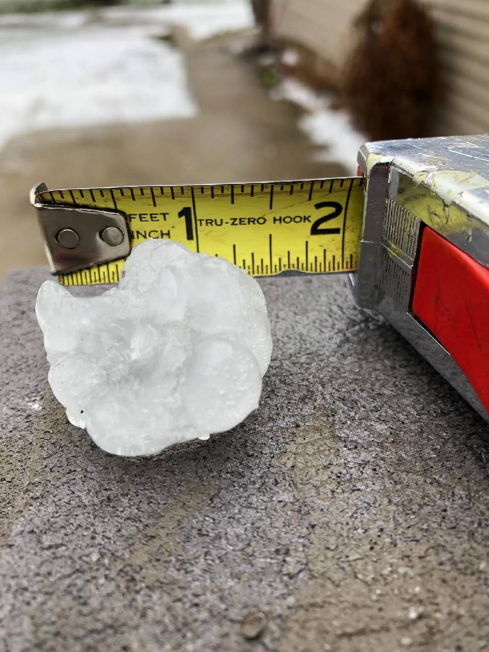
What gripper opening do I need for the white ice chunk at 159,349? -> 0.033 m.
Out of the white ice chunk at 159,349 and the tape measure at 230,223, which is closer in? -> The white ice chunk.
